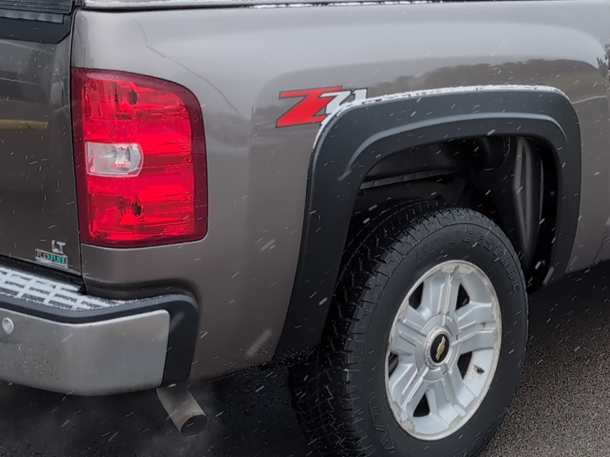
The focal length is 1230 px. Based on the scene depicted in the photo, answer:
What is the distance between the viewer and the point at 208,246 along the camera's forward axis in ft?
9.61

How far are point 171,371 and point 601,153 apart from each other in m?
1.65

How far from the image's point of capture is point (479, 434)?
3662 millimetres

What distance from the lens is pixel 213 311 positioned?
3.02 m

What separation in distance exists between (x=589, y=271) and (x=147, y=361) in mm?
3385

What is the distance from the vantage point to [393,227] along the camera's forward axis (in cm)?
336

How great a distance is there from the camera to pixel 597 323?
16.5 feet

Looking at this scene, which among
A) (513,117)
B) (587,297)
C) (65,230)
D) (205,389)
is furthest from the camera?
(587,297)

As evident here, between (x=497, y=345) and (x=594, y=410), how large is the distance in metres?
0.64

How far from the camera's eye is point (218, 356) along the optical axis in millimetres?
3103

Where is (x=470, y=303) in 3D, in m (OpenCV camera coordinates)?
(0.49, 0.22, 3.63)

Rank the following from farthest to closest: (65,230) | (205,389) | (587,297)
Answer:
1. (587,297)
2. (205,389)
3. (65,230)

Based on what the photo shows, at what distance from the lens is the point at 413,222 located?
3368mm

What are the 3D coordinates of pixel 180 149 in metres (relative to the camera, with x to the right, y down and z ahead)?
(-0.28, -0.18, 2.83)

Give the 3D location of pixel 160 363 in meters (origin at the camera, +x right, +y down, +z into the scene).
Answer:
(-0.33, 0.31, 2.95)

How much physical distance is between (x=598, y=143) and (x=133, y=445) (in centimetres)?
174

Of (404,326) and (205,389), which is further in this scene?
(205,389)

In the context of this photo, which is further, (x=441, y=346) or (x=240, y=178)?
(x=441, y=346)

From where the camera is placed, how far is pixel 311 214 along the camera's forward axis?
309 centimetres

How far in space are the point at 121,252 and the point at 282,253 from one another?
423 millimetres

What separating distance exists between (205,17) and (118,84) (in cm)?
28

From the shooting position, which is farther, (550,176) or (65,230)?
(550,176)

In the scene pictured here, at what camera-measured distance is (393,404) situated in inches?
136
